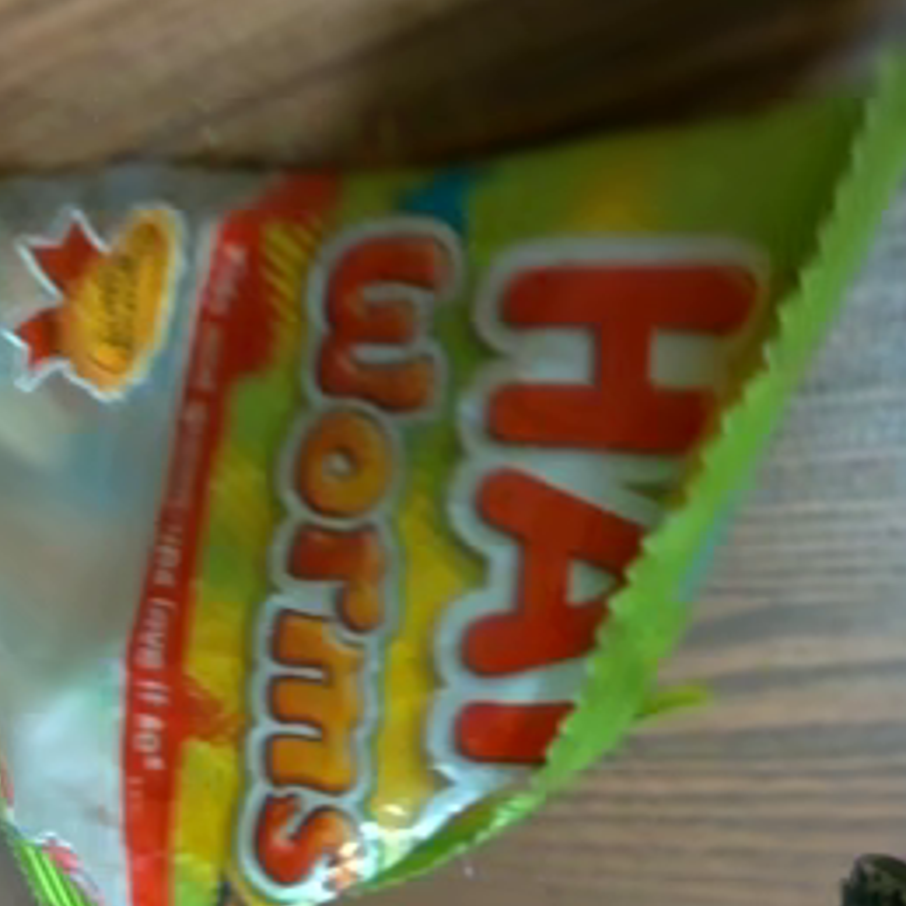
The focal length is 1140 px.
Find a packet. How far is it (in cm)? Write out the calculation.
Position in the image: (295, 435)
Endpoints: (335, 175), (405, 875)
Span in the image = sqrt((405 - 335)^2 + (875 - 175)^2) = 703 px
Physical span: about 7.5 cm
Distance = focal length * physical span / span in the image = 1140 * 7.5 / 703 = 12.2 cm
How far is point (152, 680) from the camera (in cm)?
12.3
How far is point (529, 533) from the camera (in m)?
0.104
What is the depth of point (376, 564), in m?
0.111
